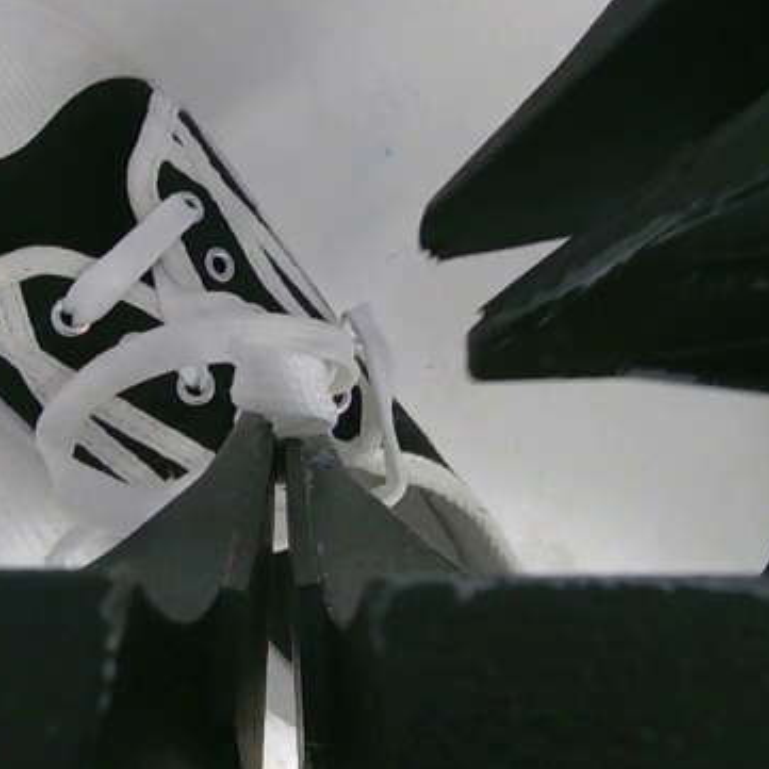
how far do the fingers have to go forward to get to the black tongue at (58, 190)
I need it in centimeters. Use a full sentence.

Measured along the approach axis, the fingertips are short of the black tongue at (58, 190) by 6.1 cm.

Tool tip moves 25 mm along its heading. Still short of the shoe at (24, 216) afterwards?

Yep.

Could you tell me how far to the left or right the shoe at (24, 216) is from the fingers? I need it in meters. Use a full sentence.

The lateral move that lines the hand up with the shoe at (24, 216) is 0.056 m left.

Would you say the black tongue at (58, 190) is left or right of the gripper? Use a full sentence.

To bring the tool in line with the black tongue at (58, 190), nudge it left.

